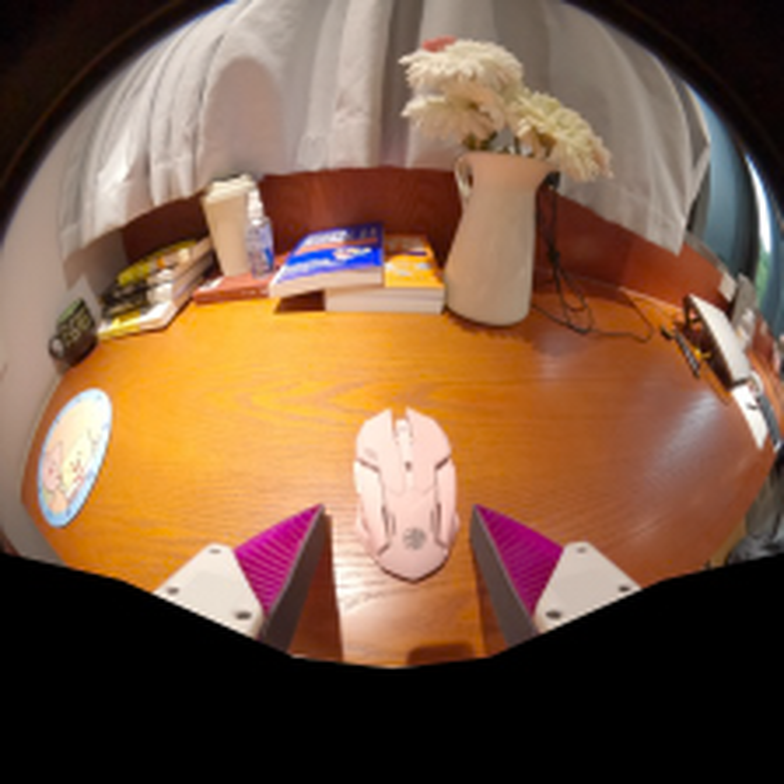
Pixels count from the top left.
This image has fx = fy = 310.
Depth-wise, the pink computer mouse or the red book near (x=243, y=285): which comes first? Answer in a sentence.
The pink computer mouse is the nearer one.
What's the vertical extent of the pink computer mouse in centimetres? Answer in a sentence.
It stands 4.2cm high.
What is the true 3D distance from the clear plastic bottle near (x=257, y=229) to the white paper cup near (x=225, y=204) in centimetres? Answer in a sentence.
My estimate is 7.0cm.
